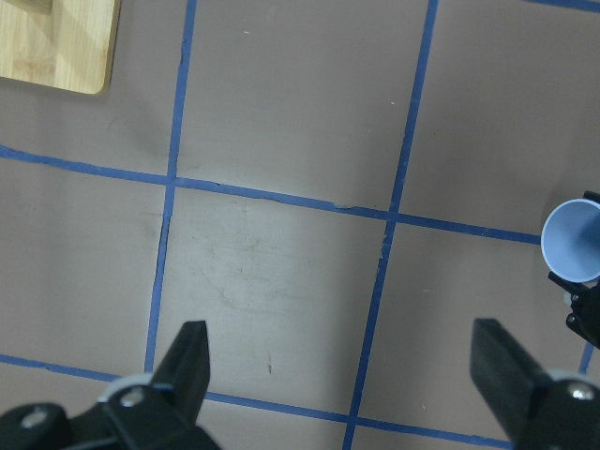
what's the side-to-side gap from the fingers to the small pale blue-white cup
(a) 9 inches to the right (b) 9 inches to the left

a

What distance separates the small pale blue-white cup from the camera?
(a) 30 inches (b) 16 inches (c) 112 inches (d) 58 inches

b

